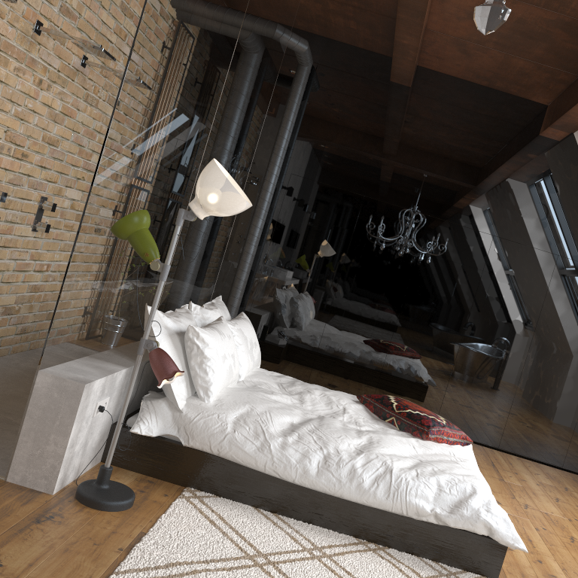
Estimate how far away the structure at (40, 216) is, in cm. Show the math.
Opposite edges: (45, 196), (35, 232)
Actual size ~ 25.4 cm
Size in the image = sqrt((45 - 35)**2 + (232 - 196)**2) = 37 px
Focal length ~ 670 px
Depth = focal length * actual size / size in the image = 670 * 25.4 / 37 = 459.9 cm
